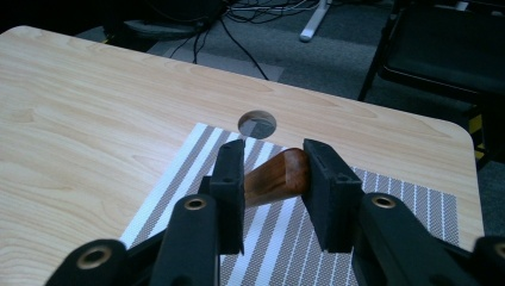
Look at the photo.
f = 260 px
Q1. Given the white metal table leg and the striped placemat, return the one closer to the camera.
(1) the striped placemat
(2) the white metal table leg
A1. 1

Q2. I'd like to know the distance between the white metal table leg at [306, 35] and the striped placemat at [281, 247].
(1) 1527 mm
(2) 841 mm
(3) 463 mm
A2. 1

